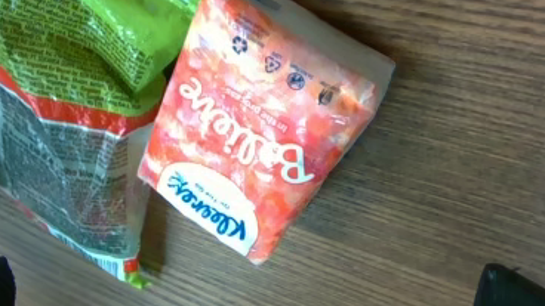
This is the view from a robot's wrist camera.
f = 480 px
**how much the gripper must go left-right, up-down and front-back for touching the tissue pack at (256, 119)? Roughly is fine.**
0 centimeters right; 1 centimeter up; 5 centimeters forward.

